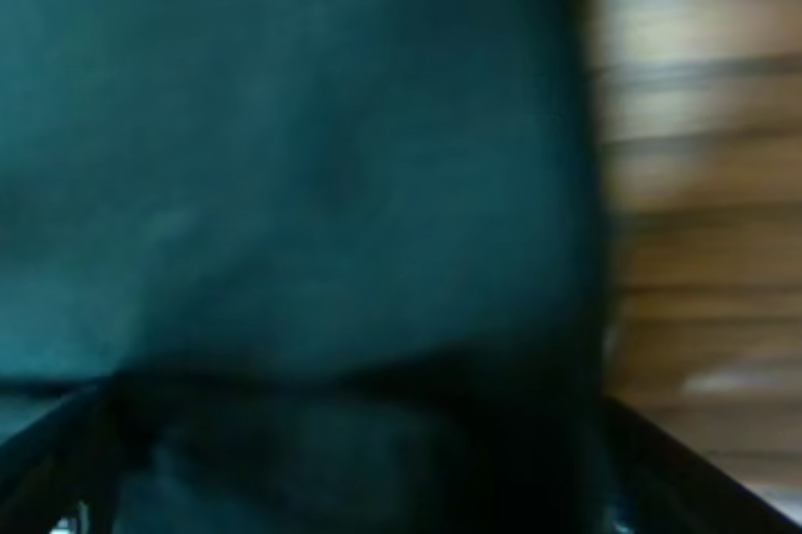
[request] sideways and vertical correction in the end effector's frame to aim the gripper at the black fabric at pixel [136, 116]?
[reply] Left: 2.8 centimetres, then up: 3.5 centimetres.
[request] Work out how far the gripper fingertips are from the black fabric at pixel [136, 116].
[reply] 5.1 centimetres.
